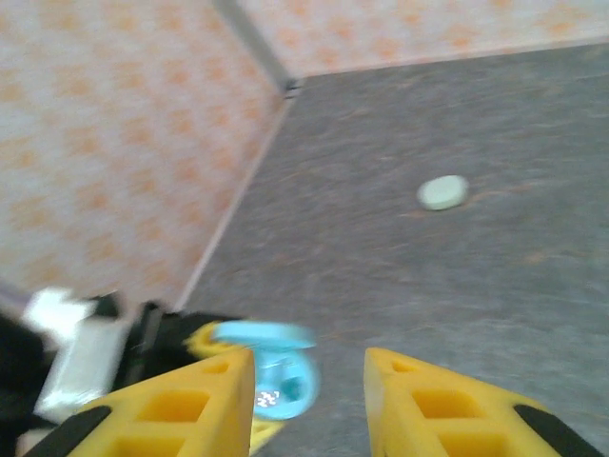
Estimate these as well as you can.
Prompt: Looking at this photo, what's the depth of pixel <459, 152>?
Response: About 557 mm.

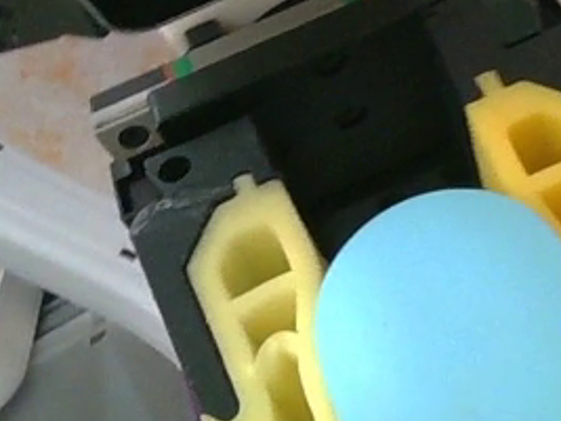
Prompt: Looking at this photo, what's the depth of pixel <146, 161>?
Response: About 166 mm.

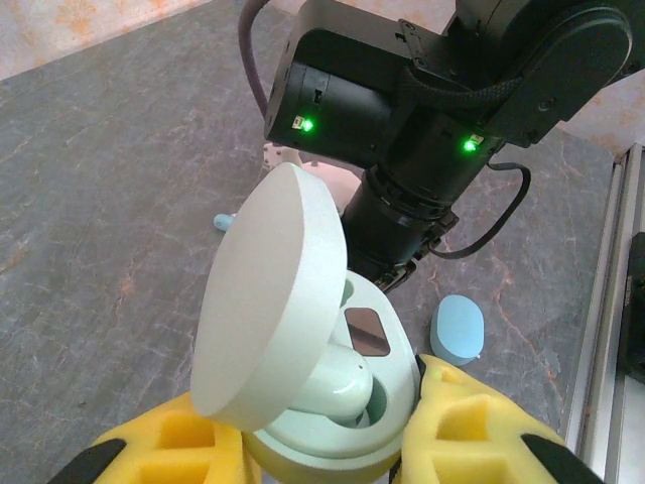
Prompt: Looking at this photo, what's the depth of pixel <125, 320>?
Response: About 318 mm.

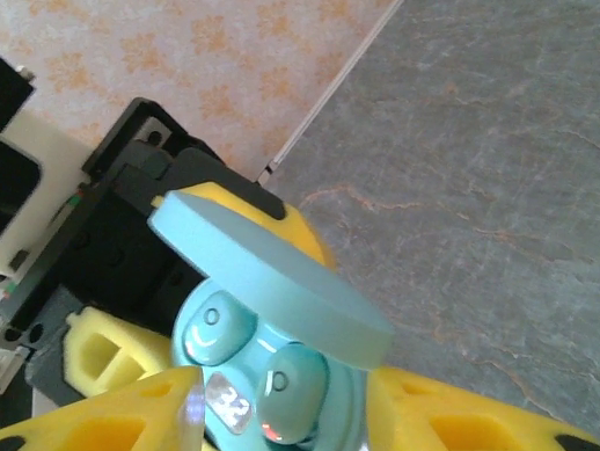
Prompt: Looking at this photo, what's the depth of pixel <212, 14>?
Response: About 594 mm.

